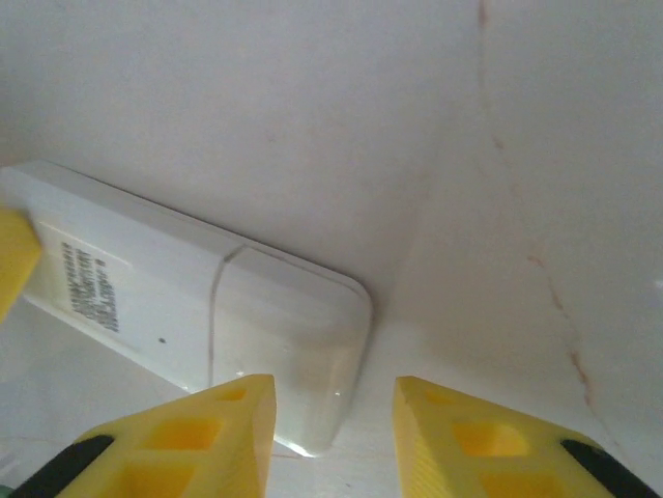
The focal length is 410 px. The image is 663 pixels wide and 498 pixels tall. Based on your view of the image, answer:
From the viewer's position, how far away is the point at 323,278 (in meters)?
0.100

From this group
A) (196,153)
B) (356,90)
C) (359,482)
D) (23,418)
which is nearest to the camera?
(356,90)

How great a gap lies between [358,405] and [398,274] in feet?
0.148

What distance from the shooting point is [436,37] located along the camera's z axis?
75mm

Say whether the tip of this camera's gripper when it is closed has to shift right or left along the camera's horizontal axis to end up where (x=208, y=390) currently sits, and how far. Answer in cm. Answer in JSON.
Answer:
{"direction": "left", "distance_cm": 2.5}

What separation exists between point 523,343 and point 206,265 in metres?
0.077

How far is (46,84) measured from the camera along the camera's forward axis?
12.3cm

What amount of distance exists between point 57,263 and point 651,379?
158 mm

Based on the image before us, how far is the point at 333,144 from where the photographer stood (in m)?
0.092

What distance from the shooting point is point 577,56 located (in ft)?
0.222

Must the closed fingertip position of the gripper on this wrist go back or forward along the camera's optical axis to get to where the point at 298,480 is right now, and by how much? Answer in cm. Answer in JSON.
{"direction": "forward", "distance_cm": 4.9}

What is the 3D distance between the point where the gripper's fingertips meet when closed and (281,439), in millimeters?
29

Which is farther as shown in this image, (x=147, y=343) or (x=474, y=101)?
(x=147, y=343)

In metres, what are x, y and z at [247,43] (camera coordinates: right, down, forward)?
(-0.019, -0.046, 0.091)

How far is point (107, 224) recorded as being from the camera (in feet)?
0.372

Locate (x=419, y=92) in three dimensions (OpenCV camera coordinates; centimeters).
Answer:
(1.8, -3.1, 8.0)

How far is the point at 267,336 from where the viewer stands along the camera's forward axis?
9.7cm

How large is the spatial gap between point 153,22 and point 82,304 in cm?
8.6

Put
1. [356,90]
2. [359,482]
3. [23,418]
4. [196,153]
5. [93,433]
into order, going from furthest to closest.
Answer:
1. [23,418]
2. [359,482]
3. [196,153]
4. [356,90]
5. [93,433]

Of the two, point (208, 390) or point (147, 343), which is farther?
point (147, 343)

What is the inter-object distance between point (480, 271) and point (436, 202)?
0.018m

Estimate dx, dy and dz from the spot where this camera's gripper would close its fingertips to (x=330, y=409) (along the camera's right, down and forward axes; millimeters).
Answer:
(-1, 8, 10)

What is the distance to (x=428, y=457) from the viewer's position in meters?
0.065

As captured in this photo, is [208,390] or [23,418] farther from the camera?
[23,418]

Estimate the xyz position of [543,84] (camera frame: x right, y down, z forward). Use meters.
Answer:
(0.038, -0.029, 0.071)

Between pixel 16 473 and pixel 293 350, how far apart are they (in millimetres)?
290

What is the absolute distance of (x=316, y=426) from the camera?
0.106m
